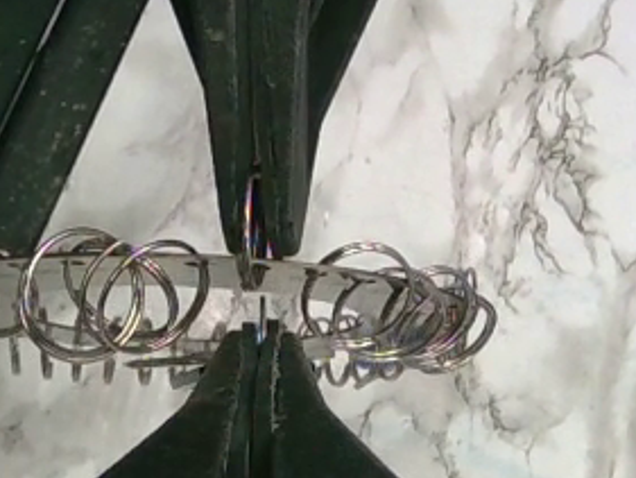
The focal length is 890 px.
Find the depth of pixel column 456, row 259. Don't use digits. Answer: Thirty-nine centimetres
What distance is pixel column 188, row 66 from the camera at? Don't use digits. Answer: Thirty-seven centimetres
Checking: how far is pixel column 399, row 202 from my camera right now? Don't use digits. Answer: Thirty-nine centimetres
Answer this for the image: pixel column 91, row 182 closer to the camera than pixel column 490, row 103? Answer: Yes
Camera-to-pixel column 435, row 157 range? Don't use digits. Answer: Forty centimetres
Give me the range from the camera to pixel column 164, row 26. Don't use digits. Answer: Thirty-seven centimetres
